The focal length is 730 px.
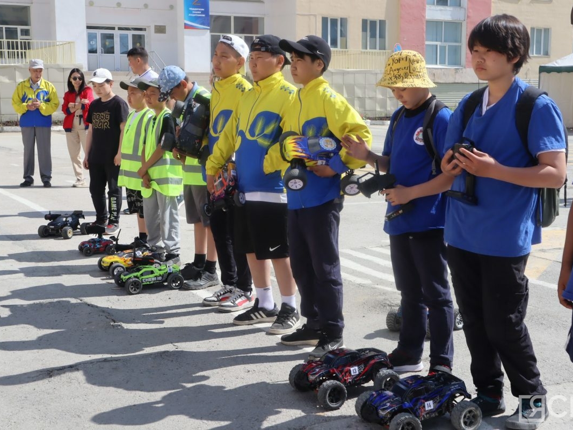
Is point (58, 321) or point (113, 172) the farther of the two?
point (113, 172)

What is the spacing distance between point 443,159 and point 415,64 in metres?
0.89

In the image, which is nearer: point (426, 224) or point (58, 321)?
point (426, 224)

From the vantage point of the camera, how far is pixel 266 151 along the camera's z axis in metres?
5.58

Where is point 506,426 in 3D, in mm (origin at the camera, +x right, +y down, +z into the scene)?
(1213, 1164, 4000)

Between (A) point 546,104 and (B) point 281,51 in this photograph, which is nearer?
(A) point 546,104

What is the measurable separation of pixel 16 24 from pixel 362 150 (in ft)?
120

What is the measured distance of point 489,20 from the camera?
3780 millimetres

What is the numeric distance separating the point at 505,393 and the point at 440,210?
1202mm

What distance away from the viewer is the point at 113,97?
9.36 meters

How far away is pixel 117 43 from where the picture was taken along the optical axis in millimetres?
39876

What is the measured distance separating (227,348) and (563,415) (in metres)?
2.41

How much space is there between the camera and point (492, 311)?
3.87m

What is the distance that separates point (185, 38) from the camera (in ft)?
129

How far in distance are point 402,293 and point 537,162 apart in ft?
4.63

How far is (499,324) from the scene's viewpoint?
3859mm

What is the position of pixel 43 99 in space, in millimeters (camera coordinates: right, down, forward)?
(-4680, -2216, 14119)

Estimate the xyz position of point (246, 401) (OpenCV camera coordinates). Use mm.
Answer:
(-246, 1139, 4470)

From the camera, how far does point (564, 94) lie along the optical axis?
28511 millimetres

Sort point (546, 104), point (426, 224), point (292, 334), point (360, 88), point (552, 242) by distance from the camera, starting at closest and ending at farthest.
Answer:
1. point (546, 104)
2. point (426, 224)
3. point (292, 334)
4. point (552, 242)
5. point (360, 88)

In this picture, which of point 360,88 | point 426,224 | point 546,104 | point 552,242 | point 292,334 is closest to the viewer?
point 546,104

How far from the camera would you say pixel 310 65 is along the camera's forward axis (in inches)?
201

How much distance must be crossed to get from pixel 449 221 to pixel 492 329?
0.63m
